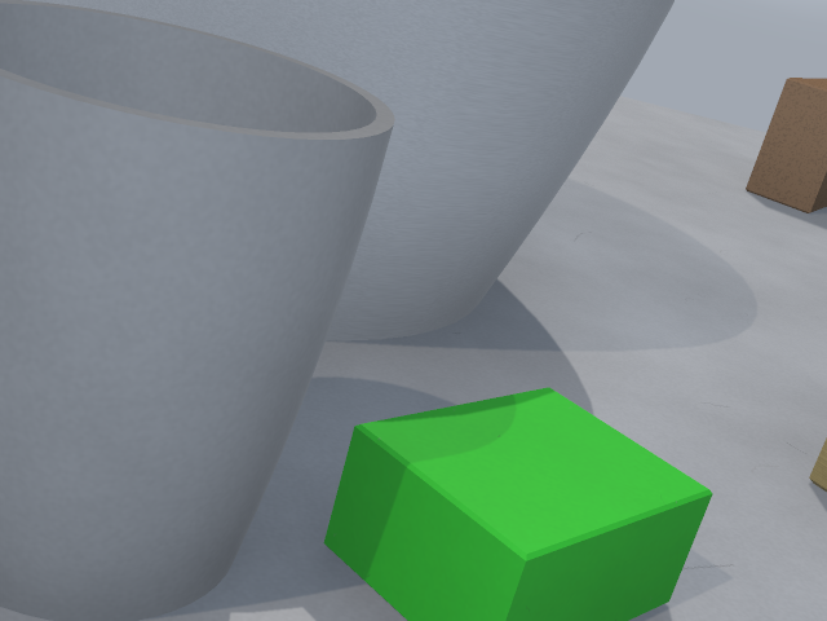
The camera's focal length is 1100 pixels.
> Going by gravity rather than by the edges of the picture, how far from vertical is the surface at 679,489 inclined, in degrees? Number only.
90
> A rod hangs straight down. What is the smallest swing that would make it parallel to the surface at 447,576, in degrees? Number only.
0
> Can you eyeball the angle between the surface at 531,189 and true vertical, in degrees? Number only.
16
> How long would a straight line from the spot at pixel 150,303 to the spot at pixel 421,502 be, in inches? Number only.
1.8
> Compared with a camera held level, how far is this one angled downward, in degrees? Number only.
21
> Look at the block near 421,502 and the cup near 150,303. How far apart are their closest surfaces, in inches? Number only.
0.3
